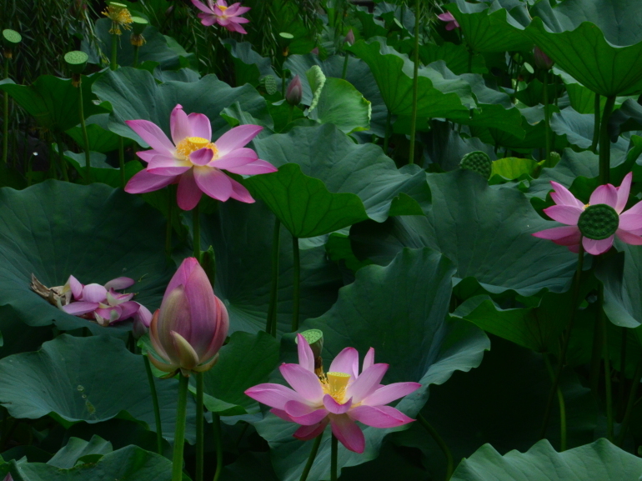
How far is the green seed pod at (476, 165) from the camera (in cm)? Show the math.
Edge pixels: (461, 159), (491, 171)
Actual span ≈ 6.0 cm
Span in the image = √((491 − 461)² + (171 − 159)²) = 32 px
Focal length ≈ 2290 px
Distance = focal length × actual span ÷ span in the image = 2290 × 6.0 ÷ 32 = 429.4 cm
